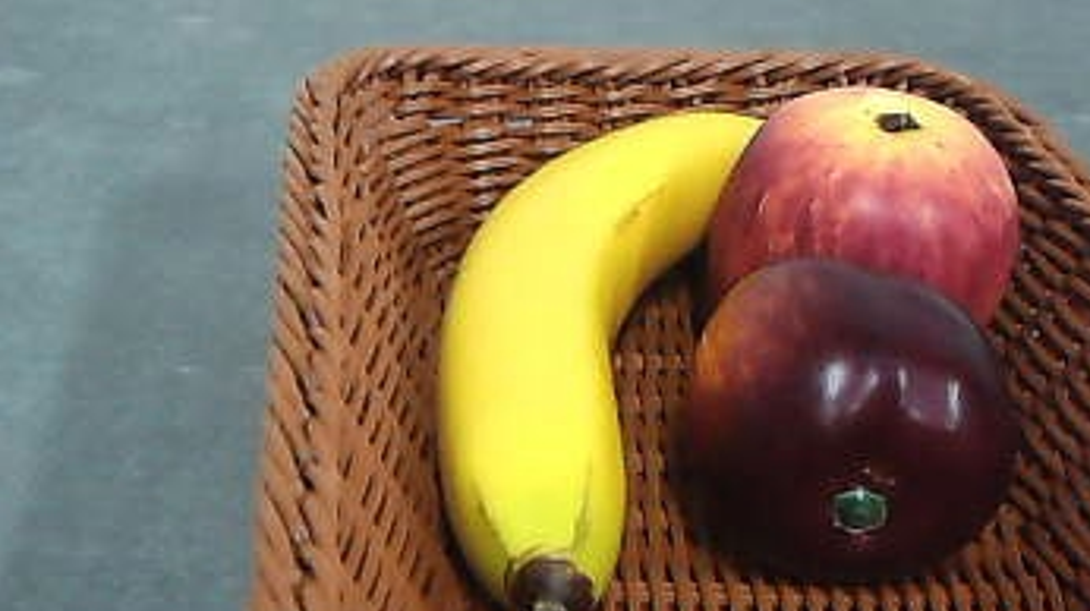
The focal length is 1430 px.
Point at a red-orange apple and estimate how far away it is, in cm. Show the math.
Location: (864, 196)
Edge pixels: (725, 183), (1017, 214)
Size in pixels = sqrt((1017 - 725)^2 + (214 - 183)^2) = 294 px
Real size ≈ 6.6 cm
Depth = focal length * real size / size in pixels = 1430 * 6.6 / 294 = 32.1 cm
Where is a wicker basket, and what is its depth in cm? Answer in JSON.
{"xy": [326, 414], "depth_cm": 25.5}
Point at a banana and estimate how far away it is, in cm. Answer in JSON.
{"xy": [559, 366], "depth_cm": 29.6}
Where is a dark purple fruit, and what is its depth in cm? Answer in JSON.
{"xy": [849, 420], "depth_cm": 27.2}
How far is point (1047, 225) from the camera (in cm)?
34.8
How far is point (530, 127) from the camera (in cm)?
40.5
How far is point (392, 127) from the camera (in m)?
0.389
